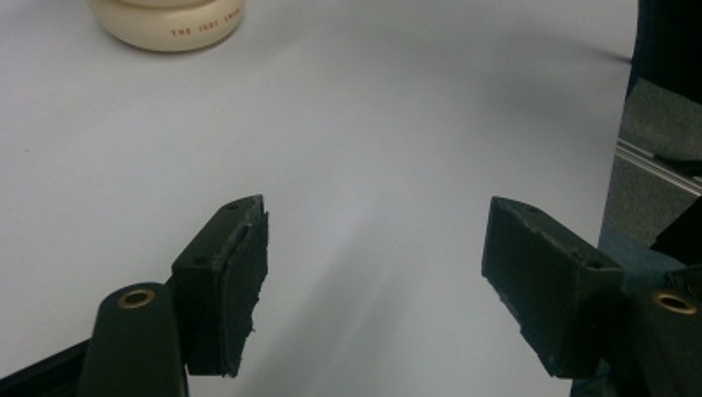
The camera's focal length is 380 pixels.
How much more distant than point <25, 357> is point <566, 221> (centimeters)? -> Around 8.4 centimetres
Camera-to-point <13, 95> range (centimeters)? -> Around 21.5 centimetres
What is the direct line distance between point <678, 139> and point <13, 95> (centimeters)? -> Around 174.9 centimetres
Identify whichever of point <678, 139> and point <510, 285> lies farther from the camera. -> Point <678, 139>
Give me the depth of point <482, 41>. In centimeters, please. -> Around 32.4 centimetres
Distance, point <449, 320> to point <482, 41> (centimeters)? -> Around 24.7 centimetres
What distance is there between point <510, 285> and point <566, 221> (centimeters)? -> Around 16.8 centimetres
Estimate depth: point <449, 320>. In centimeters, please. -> Around 18.5 centimetres
